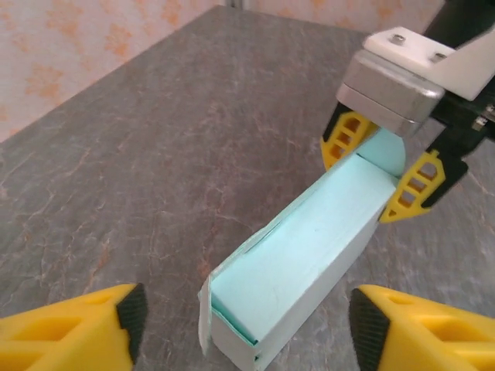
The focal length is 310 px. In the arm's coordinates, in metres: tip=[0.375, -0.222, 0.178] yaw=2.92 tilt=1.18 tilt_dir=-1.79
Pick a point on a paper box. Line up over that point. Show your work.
Paper box: at (302, 255)
Where the gripper would land: (249, 353)
Offset right in the picture: about 0.029 m
Offset up in the picture: about 0.049 m
Picture right, in the arm's axes = (cos(yaw), sin(yaw)) = (cos(2.92), sin(2.92)) = (-0.976, 0.220)
Picture up, in the arm's axes = (-sin(yaw), cos(yaw)) = (-0.220, -0.976)
Move = offset right * picture right + offset up * picture up = 0.029 * (-0.976, 0.220) + 0.049 * (-0.220, -0.976) = (-0.039, -0.041) m
Target = tip + move = (0.375, -0.222) + (-0.039, -0.041) = (0.336, -0.263) m
Distance to move = sqrt((-0.039)^2 + (-0.041)^2) = 0.057 m
Lined up before the move (within 0.02 m)? 0.057 >= 0.02, so no
